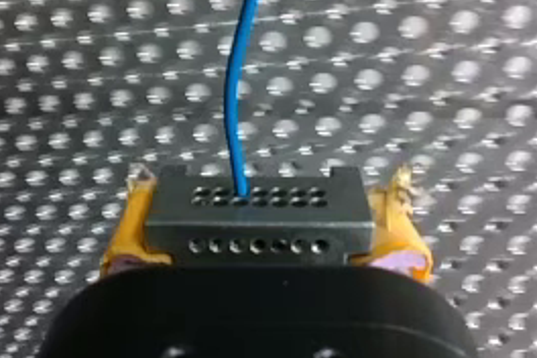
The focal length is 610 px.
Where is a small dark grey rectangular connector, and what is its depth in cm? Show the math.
Position in the image: (302, 218)
Edge pixels: (149, 215), (371, 215)
Apparent size = 371 − 149 = 222 px
True size ≈ 4.2 cm
Depth = focal length × true size ÷ apparent size = 610 × 4.2 ÷ 222 = 11.5 cm
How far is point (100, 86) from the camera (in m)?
0.300
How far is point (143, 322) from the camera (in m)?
0.075
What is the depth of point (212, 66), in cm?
28.3
